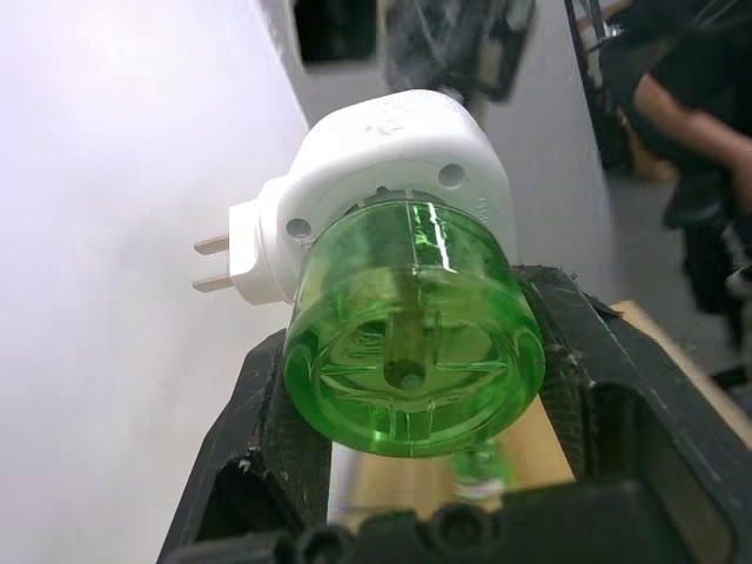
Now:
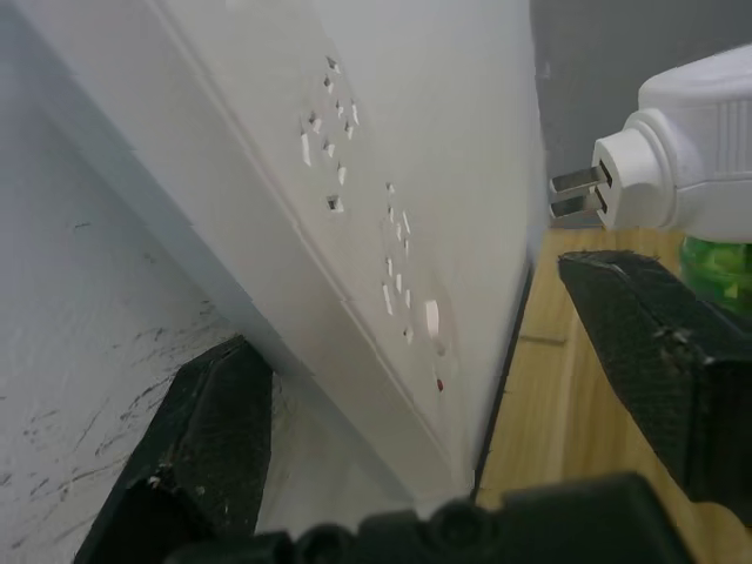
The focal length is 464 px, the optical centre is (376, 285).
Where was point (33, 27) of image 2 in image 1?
out of view
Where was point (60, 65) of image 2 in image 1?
out of view
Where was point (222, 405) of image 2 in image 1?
on the gripper
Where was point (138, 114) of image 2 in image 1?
out of view
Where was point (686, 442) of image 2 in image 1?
on the gripper
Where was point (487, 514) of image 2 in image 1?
on the gripper
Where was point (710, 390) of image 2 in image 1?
on the gripper
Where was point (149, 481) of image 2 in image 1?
on the gripper
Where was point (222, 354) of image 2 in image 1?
on the gripper
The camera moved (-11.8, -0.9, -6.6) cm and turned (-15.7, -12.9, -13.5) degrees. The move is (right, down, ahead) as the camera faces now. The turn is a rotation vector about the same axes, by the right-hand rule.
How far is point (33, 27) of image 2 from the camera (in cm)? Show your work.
In image 1: out of view, so can't triangulate
Depth by eye ~ 6.2 cm
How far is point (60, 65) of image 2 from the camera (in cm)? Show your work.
In image 1: out of view, so can't triangulate
Depth by eye ~ 6.3 cm
